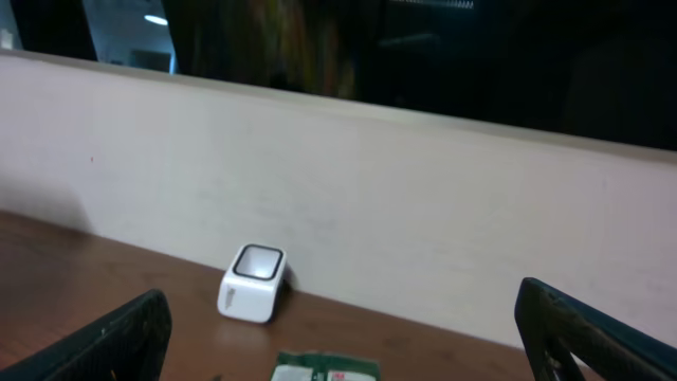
Q: Gripper vs the green packet in the camera picture: move up or move down to point straight at it?
A: down
Q: how far ahead along the gripper direction is the green packet
[centimetres] Digits only.
A: 25.0
Q: Please report the left/right offset of the green packet from the gripper. [centimetres] Digits only. Positive means right.
A: -2.1
